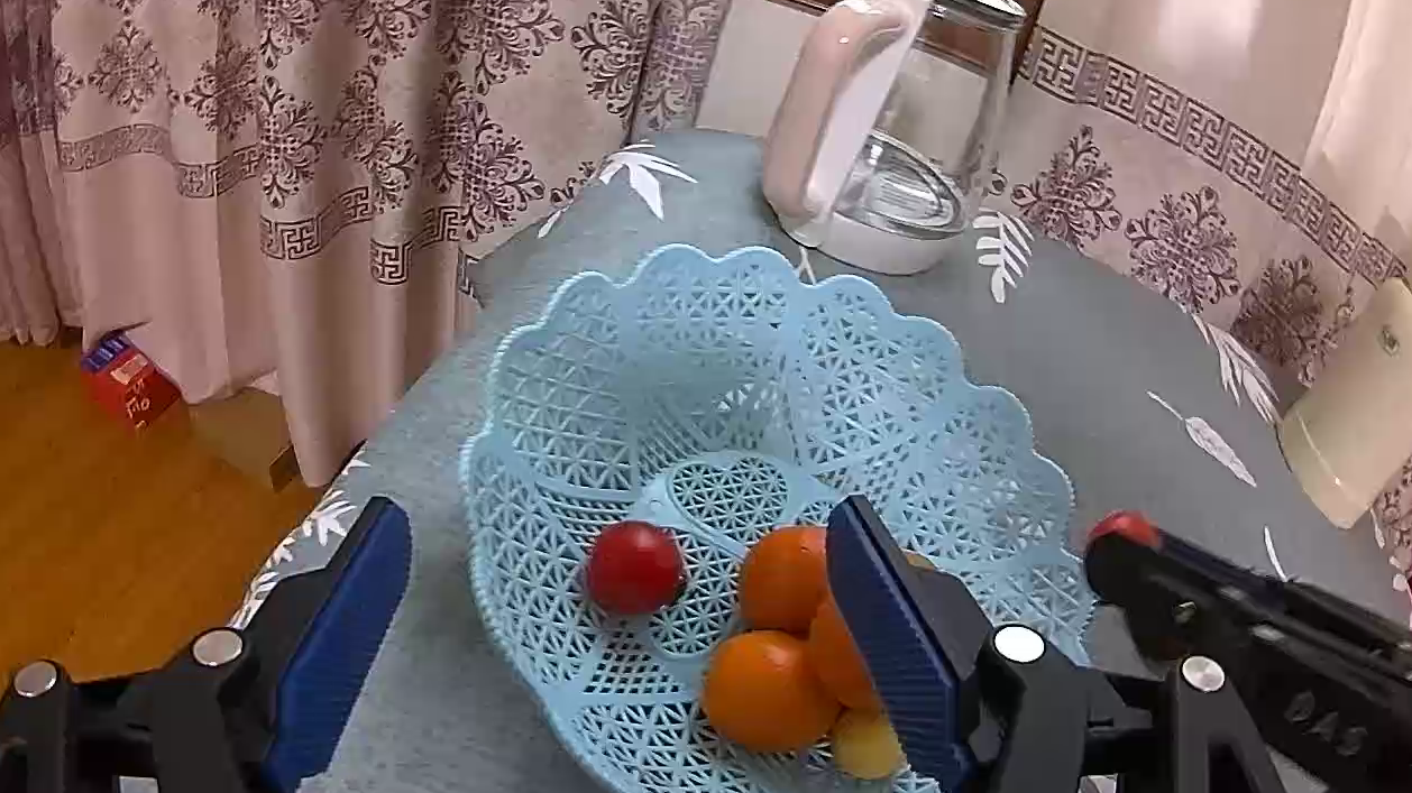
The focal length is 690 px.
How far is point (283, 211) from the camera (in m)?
0.704
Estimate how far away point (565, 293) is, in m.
0.224
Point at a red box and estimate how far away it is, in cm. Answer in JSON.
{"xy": [129, 380], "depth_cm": 99.7}
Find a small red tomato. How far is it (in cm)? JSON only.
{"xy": [635, 566], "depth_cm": 19.3}
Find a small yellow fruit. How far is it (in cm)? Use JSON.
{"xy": [868, 740], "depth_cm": 15.5}
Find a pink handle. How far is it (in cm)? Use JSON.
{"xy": [827, 100], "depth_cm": 32.7}
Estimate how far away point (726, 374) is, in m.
0.272
